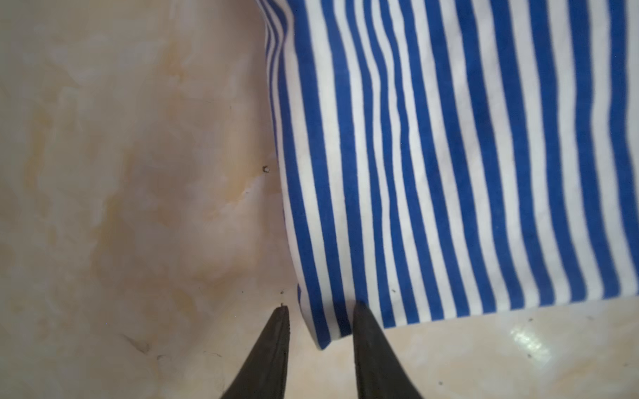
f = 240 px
the table at 124,168 range from camera	12.6 cm
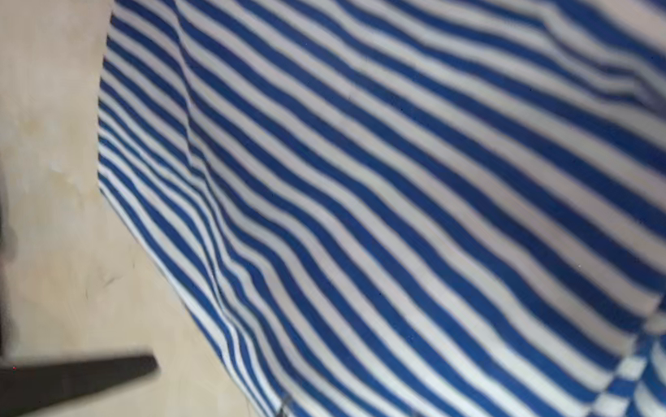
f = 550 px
the spot at pixel 548,250 range from camera	12.8 cm
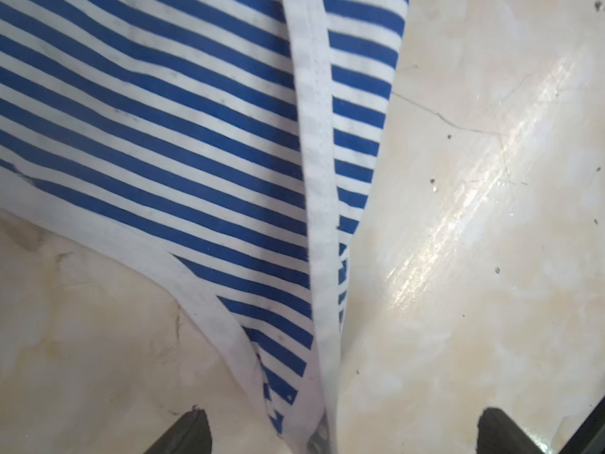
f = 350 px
the spot at pixel 421,56 range from camera	13.2 cm
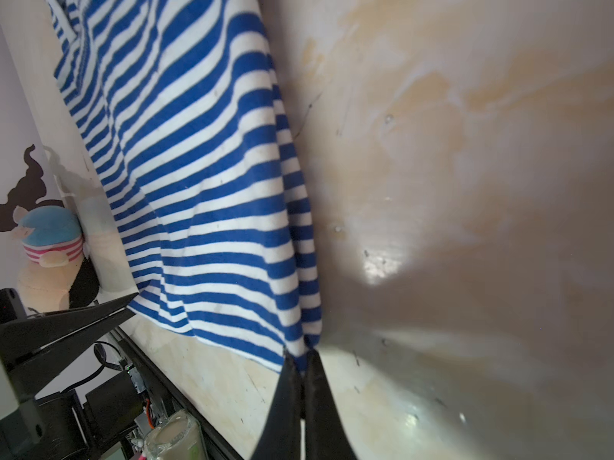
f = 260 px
the plush doll at 50,238 range from camera	38.2 cm
